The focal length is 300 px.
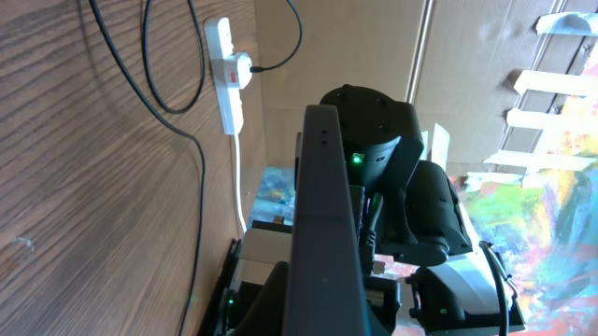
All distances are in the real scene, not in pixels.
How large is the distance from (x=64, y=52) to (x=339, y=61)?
2.307 ft

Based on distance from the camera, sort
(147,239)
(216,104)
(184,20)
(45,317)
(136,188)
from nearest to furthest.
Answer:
(45,317)
(136,188)
(147,239)
(184,20)
(216,104)

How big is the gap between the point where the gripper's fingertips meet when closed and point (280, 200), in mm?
1058

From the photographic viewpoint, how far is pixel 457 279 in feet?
1.025

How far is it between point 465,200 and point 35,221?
45.82 inches

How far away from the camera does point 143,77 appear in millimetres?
320

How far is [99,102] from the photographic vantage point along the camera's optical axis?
0.852ft

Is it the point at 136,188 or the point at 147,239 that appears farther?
the point at 147,239

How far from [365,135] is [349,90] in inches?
1.75

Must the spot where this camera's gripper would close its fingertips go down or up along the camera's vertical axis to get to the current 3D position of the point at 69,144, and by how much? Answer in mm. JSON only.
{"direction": "up", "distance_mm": 52}

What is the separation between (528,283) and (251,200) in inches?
50.16

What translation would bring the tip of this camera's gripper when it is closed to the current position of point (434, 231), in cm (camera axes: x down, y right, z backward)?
(1.3, 10.2, -13.1)

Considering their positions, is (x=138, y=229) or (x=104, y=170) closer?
(x=104, y=170)

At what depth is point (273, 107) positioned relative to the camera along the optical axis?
93.0 cm

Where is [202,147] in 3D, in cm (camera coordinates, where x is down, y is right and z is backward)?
(-3.4, -15.5, -48.3)

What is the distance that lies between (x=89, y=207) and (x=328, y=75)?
2.360ft

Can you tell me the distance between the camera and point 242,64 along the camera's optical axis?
1.642 feet

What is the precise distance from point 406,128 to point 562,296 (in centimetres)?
167.6

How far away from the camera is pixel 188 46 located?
419 mm

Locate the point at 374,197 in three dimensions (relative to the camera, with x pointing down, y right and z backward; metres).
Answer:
(0.022, 0.056, -0.227)

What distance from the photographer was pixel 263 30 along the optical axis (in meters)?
0.805

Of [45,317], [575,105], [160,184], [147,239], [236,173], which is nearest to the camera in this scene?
[45,317]

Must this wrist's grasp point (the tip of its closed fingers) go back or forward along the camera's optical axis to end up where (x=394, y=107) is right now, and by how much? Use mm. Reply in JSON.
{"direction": "forward", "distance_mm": 103}

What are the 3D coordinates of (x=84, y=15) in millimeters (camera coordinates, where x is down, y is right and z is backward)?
(-122, -172, -240)

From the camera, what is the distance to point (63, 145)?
0.225 m

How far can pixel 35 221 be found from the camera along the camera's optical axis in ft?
0.675

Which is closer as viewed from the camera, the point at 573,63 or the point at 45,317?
the point at 45,317
